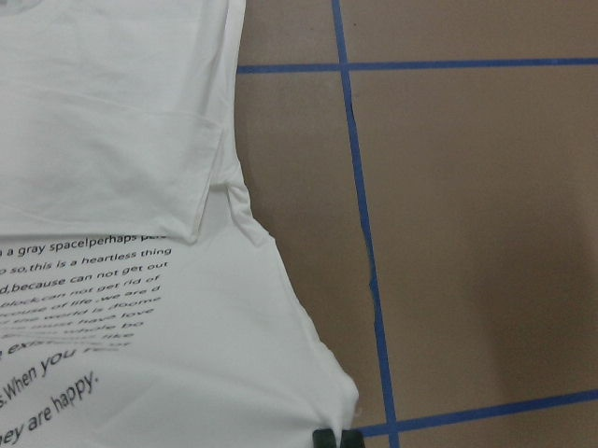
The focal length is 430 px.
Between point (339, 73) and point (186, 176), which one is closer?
point (186, 176)

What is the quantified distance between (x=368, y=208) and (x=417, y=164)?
0.078 meters

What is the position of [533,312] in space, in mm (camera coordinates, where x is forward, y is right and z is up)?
(462, 250, -96)

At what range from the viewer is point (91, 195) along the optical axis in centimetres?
40.8

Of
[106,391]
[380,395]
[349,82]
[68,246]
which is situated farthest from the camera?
[349,82]

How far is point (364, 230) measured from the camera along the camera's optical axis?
46.5 centimetres

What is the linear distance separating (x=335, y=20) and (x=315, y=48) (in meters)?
0.047

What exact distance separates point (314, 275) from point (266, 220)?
7.7cm

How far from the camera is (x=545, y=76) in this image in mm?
541

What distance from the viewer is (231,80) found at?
17.95 inches

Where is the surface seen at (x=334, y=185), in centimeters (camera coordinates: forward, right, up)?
(47.3, 3.8, 4.1)

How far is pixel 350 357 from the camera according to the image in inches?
17.10

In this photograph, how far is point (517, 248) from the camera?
47.8cm

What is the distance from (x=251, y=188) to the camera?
1.527 feet

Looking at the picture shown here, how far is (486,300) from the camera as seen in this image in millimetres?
459

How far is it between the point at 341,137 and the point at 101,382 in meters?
0.335

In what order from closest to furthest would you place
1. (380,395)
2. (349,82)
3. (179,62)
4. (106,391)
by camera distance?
(106,391) < (380,395) < (179,62) < (349,82)

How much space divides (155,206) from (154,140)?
6.8 centimetres

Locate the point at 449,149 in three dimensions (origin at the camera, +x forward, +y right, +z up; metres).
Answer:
(0.497, 0.172, 0.084)

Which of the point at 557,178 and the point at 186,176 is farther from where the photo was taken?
the point at 557,178

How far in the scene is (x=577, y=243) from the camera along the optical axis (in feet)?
1.603

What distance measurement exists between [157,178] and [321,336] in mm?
224

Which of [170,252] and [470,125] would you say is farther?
[470,125]
